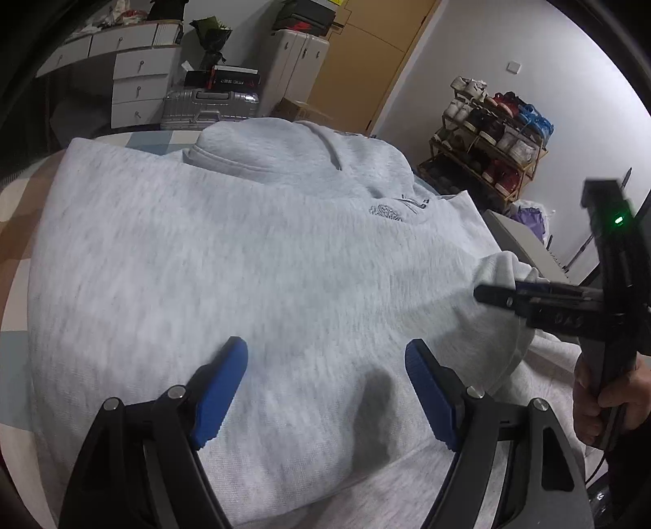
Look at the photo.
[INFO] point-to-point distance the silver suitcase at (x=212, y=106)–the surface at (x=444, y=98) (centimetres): 162.1
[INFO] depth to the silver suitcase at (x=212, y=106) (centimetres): 82.8
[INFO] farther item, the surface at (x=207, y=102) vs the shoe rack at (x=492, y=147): shoe rack at (x=492, y=147)
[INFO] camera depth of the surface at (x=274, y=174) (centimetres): 21.5
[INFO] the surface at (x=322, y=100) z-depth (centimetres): 159.8
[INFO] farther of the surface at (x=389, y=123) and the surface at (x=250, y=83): surface at (x=389, y=123)
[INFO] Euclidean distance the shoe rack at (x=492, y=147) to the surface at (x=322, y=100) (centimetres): 129.7
